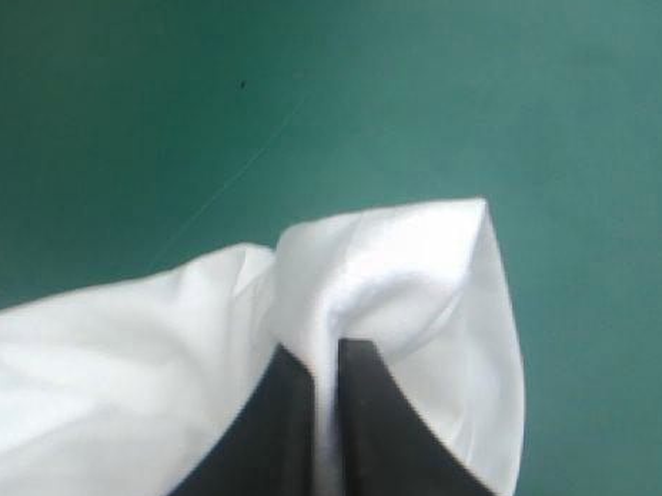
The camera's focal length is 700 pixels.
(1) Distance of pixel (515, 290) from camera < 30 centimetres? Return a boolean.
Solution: true
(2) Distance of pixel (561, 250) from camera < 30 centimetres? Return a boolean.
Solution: true
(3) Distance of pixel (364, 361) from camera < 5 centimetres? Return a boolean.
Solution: false
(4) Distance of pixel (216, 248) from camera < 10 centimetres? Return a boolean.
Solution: false
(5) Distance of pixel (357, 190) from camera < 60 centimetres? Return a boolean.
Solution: true
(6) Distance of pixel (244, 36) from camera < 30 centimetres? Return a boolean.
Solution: true
